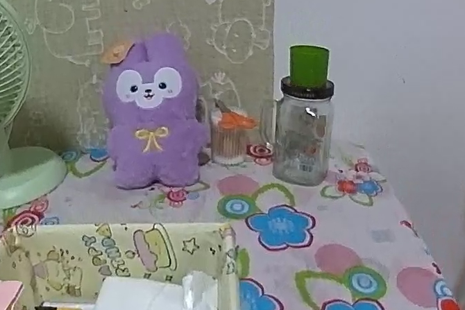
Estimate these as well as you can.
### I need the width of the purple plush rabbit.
Around 12.1 centimeters across.

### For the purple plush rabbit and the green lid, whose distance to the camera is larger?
The purple plush rabbit is more distant.

